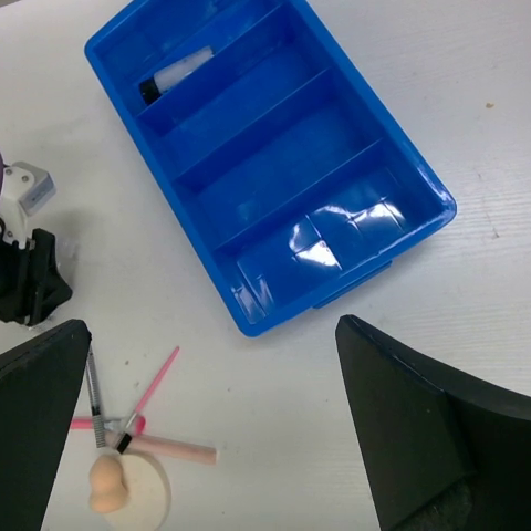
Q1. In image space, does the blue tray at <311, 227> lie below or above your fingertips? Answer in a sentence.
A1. The blue tray at <311, 227> appears above the fingertips in the picture.

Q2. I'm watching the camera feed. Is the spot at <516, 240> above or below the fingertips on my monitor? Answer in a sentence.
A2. In the photo, the spot at <516, 240> is above the fingertips.

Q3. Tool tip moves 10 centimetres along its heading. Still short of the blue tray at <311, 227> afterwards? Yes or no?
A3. Yes

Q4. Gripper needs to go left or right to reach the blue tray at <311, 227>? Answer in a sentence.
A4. The blue tray at <311, 227> is positioned to the gripper's right.

